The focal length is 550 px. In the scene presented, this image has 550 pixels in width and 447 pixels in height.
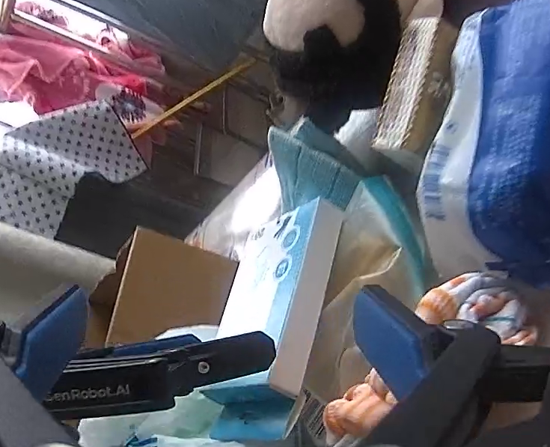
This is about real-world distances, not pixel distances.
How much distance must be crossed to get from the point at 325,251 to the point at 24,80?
5.972ft

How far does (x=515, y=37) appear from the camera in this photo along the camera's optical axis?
0.698 feet

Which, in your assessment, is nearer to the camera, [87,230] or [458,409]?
[458,409]

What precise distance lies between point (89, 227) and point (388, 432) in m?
1.338

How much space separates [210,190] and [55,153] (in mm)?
632

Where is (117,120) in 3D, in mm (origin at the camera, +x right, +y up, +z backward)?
(-423, 275, -1454)

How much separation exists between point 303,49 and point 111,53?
5.859 ft

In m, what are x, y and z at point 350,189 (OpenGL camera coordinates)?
(0.041, 0.018, -0.304)

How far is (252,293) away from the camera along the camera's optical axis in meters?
0.318

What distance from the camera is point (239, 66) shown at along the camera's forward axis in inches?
71.20

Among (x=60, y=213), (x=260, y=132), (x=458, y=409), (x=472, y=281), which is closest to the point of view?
(x=458, y=409)

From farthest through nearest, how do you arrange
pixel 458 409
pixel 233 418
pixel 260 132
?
pixel 260 132, pixel 233 418, pixel 458 409

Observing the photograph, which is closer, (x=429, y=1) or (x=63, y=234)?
(x=429, y=1)

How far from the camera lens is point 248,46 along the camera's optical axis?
5.688ft

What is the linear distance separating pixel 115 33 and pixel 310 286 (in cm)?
190.6

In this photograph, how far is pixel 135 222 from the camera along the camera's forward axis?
4.629ft

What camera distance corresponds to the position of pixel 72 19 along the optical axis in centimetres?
182.3

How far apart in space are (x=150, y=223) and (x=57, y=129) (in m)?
0.347

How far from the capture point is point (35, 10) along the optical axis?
1769 mm

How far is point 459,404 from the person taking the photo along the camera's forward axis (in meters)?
0.073

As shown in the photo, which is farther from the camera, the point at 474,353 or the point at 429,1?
the point at 429,1

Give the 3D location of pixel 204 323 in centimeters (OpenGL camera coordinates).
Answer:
(-6.1, -8.9, -49.0)

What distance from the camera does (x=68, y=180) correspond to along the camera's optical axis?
1252mm
